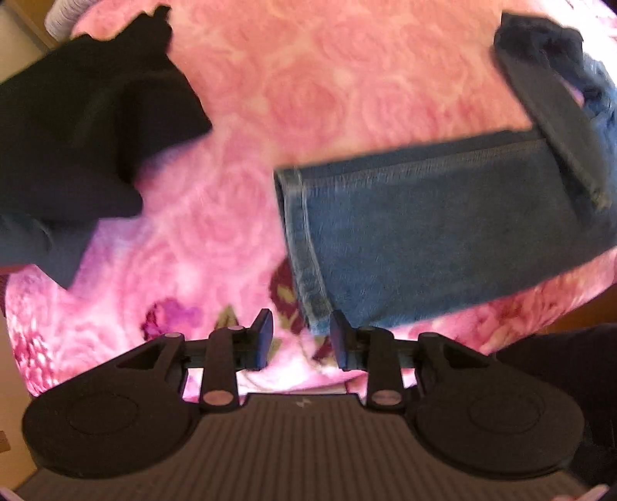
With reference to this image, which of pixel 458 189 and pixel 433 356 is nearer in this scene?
pixel 433 356

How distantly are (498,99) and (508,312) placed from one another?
26.2cm

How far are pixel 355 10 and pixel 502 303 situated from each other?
424 mm

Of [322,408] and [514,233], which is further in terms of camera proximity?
[514,233]

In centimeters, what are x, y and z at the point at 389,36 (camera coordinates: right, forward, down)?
(10.9, 29.0, -28.4)

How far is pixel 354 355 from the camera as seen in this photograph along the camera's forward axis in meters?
0.100

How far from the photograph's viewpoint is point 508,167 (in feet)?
0.802

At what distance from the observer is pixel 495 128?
0.854ft

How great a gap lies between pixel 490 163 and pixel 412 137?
0.090 m

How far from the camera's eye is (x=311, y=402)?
6.4cm

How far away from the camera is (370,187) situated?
0.277m

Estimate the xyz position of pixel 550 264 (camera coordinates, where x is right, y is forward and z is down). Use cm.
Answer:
(26.4, 22.7, 1.5)

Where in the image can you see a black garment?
[81, 127]

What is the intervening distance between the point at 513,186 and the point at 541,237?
2.51 inches

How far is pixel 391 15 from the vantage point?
30.0cm

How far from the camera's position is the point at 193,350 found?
0.301 feet

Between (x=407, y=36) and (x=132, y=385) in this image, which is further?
(x=407, y=36)

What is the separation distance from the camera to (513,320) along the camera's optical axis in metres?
0.227
